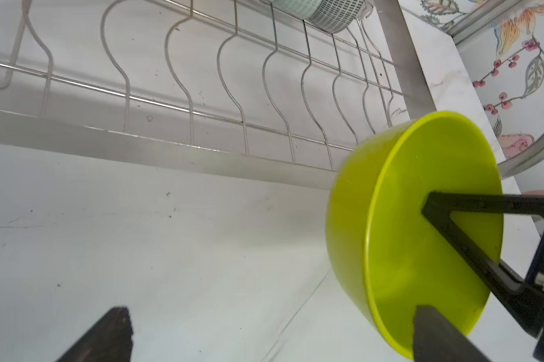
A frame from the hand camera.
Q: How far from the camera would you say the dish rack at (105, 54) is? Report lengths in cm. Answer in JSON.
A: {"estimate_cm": 23.2}
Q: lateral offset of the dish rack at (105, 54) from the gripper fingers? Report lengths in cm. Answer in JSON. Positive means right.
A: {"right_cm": -11.5}
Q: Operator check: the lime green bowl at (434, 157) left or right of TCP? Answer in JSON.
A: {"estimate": "right"}
